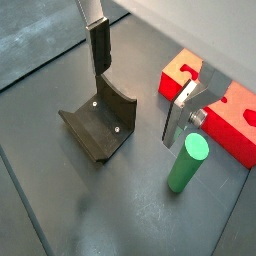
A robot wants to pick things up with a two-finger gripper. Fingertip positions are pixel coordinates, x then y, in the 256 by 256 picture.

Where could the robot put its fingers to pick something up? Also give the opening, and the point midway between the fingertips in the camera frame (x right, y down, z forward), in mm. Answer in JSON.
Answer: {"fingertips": [[173, 145], [205, 175]], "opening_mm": 54, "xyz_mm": [97, 36, 237]}

